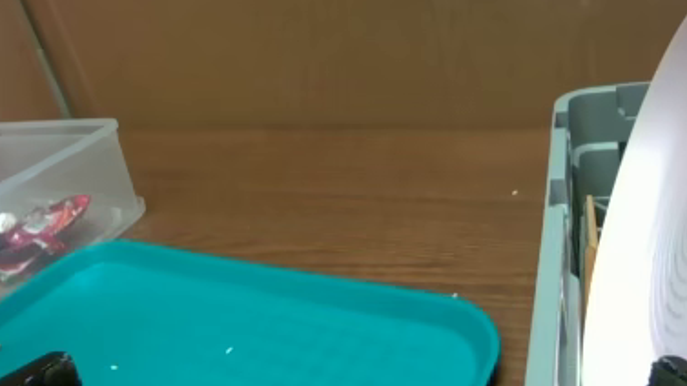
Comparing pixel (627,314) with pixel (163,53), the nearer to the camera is pixel (627,314).
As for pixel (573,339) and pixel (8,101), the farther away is pixel (8,101).
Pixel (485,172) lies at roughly 56.4 cm from the camera.
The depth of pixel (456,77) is 64.4 cm.
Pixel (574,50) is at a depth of 56.9 cm.
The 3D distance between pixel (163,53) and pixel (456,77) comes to 43.6 cm.
